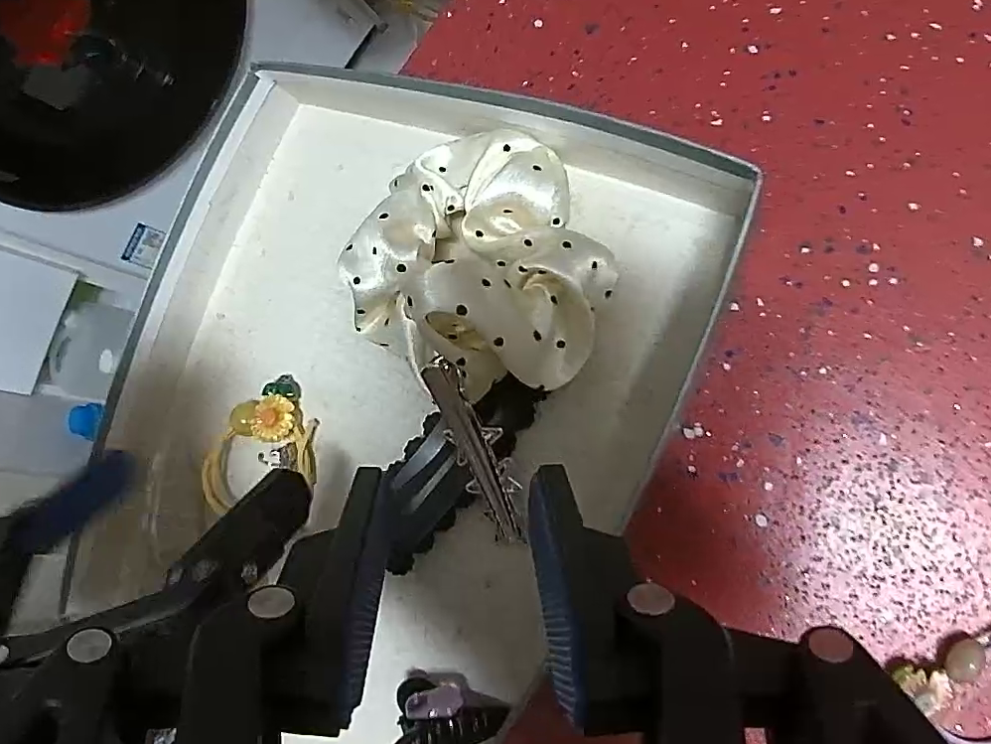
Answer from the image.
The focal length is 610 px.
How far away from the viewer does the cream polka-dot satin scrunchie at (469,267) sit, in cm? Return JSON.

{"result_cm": 15}

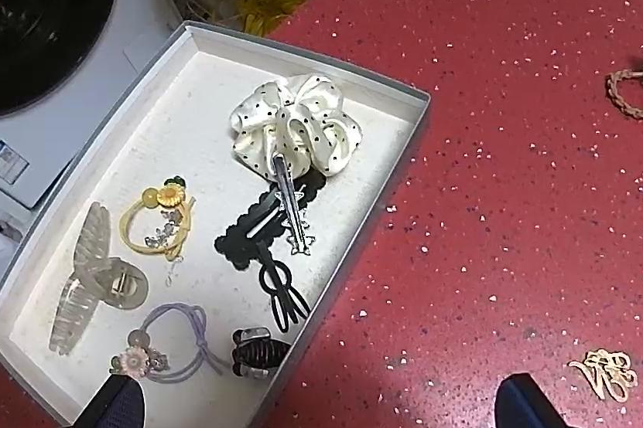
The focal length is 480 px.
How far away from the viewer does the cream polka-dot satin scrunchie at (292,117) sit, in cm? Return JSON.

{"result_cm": 26}

